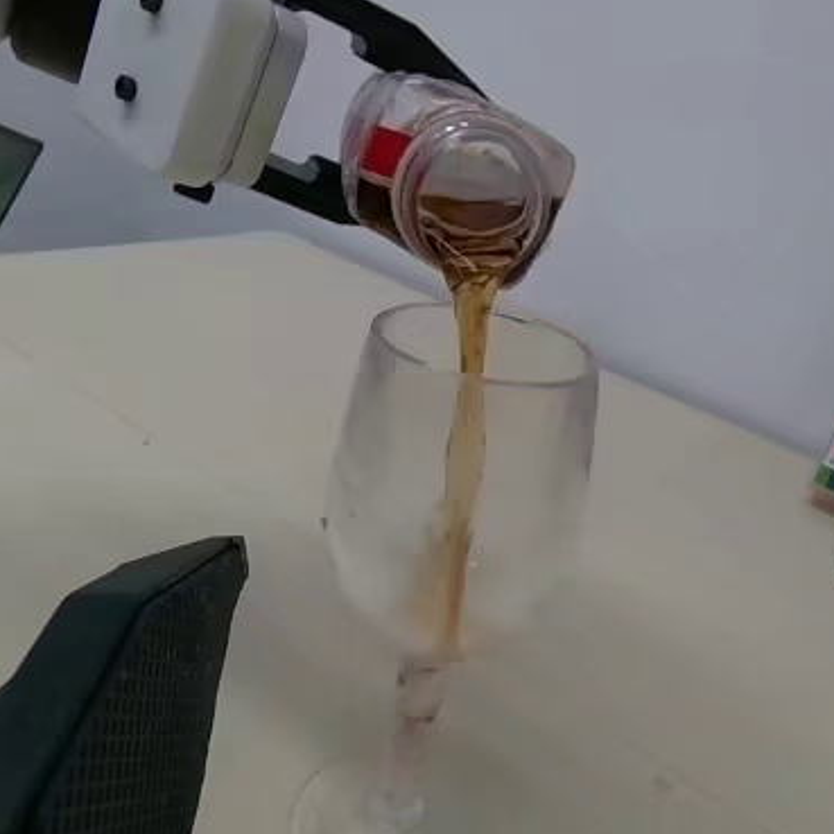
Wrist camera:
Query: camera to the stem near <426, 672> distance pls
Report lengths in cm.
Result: about 25 cm
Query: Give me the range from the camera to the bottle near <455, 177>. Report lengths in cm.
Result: about 21 cm
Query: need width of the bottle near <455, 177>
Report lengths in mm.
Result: about 38 mm
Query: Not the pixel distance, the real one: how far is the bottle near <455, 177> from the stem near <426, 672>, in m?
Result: about 0.13 m
